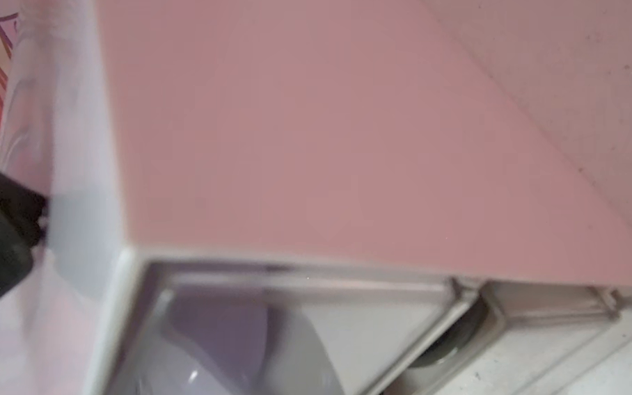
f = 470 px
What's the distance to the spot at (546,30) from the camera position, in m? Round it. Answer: Approximately 0.17 m.
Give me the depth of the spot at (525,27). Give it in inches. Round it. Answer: Approximately 7 in.
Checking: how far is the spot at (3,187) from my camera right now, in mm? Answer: Approximately 90 mm.
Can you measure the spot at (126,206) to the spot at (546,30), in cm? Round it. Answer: Approximately 17 cm.
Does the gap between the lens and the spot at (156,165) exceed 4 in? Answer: No.
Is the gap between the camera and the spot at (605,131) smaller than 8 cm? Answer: No.
